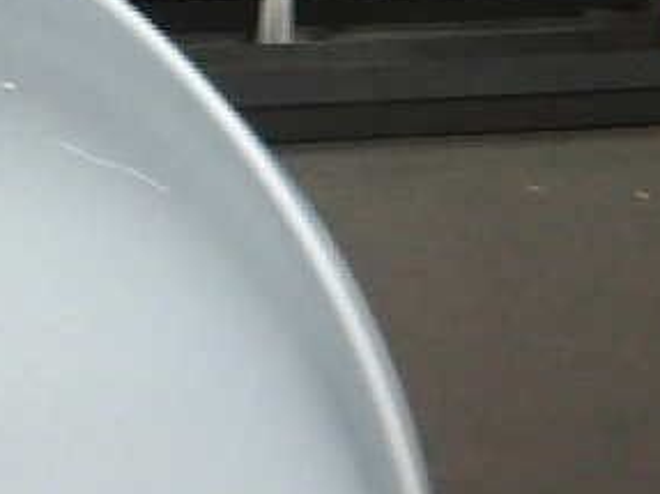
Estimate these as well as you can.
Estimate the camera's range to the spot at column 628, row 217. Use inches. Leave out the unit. 38.7
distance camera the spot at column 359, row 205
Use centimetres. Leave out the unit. 105.0
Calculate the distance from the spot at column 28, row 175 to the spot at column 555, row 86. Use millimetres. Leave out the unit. 1100
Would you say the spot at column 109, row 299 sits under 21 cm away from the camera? Yes
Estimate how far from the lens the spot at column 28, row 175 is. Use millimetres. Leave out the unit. 162
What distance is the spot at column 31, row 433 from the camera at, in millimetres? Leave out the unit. 162
